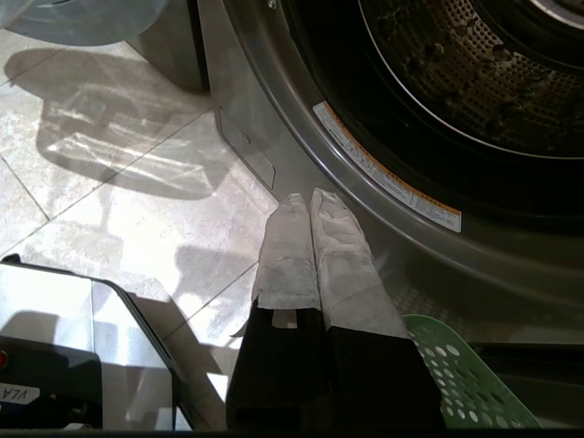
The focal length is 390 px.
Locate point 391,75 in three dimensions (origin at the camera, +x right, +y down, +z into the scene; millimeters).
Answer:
(130, -190, 523)

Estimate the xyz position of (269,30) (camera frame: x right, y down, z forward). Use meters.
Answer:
(-0.030, -0.238, 0.494)

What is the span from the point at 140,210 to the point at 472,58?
687mm

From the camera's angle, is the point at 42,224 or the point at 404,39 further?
the point at 42,224

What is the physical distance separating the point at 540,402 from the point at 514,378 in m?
0.051

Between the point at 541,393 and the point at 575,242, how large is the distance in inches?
11.74

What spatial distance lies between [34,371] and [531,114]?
811 mm

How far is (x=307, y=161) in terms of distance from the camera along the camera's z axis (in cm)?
58.1

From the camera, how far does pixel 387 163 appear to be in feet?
1.602

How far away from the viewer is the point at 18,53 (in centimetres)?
88.5

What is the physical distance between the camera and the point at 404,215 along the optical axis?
1.718 ft

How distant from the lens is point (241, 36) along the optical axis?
0.499 meters

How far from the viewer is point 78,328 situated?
1.642 ft

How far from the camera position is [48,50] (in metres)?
0.896

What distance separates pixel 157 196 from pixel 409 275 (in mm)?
530

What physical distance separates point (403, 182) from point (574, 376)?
32.3 cm

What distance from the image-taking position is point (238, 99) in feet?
2.083

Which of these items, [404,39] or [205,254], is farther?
[205,254]

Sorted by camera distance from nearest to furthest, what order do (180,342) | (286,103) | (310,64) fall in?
(310,64) → (286,103) → (180,342)

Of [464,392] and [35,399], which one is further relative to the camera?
[464,392]

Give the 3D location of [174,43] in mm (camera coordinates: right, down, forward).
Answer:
(-234, -348, 768)

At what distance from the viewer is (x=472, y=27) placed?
696mm

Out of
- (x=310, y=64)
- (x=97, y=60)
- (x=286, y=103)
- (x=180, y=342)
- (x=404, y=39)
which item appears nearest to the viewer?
(x=310, y=64)
